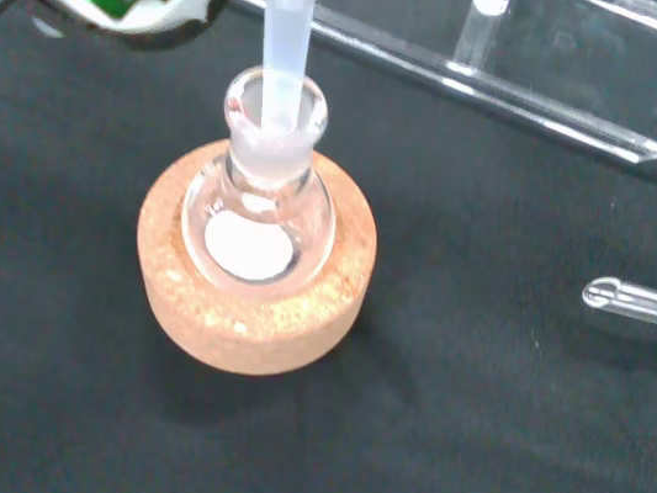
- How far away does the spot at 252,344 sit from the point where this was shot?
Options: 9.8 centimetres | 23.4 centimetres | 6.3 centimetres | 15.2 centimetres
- 23.4 centimetres
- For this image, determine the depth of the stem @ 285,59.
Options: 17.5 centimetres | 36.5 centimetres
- 17.5 centimetres
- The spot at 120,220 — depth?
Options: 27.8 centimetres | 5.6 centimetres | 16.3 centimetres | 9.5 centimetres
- 27.8 centimetres
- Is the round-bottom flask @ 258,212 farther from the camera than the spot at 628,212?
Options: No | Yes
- No
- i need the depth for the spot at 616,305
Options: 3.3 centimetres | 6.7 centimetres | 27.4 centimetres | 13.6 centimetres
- 27.4 centimetres
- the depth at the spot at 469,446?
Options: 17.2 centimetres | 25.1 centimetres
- 25.1 centimetres
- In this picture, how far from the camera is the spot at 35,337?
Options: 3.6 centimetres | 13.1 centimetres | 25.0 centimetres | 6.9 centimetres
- 25.0 centimetres
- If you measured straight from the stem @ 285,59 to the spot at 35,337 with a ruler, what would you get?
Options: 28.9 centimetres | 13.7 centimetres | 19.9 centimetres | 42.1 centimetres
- 13.7 centimetres
